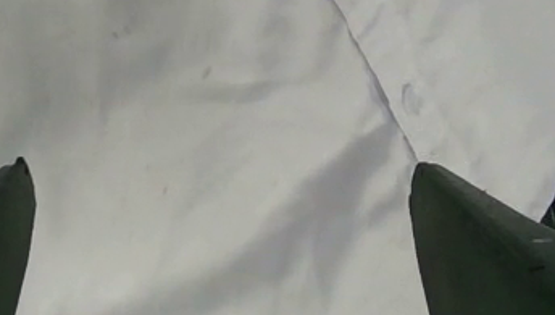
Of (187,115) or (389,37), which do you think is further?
(389,37)

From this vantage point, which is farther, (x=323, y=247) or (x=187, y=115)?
(x=323, y=247)

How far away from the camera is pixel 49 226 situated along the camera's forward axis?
0.208 meters

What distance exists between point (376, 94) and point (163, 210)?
0.353ft

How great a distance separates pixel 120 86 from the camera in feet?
0.700

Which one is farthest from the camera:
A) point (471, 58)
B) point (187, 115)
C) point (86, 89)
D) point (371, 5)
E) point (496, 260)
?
point (471, 58)

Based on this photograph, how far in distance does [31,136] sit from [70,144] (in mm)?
12

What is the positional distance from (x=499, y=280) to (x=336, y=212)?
18.5 centimetres

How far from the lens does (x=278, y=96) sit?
25.7 cm

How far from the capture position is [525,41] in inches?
14.04

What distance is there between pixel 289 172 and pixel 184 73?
0.062 metres

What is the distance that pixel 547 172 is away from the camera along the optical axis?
39.4 centimetres

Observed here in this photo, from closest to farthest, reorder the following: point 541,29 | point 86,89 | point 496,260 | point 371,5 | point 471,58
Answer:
point 496,260 < point 86,89 < point 371,5 < point 471,58 < point 541,29

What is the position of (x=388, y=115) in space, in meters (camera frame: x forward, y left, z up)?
(0.299, -0.046, 0.018)

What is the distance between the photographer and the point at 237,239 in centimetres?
25.7

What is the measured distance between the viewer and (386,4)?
0.937 ft

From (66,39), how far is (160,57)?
3.3cm

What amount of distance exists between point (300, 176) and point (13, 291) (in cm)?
15.3

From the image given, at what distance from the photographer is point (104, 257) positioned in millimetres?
222

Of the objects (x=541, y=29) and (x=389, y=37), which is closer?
(x=389, y=37)

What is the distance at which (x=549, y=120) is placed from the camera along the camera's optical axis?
1.256 feet

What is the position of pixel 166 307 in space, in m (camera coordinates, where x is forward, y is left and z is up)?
(0.243, 0.038, -0.051)

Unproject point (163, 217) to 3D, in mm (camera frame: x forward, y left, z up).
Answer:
(234, 39, -20)
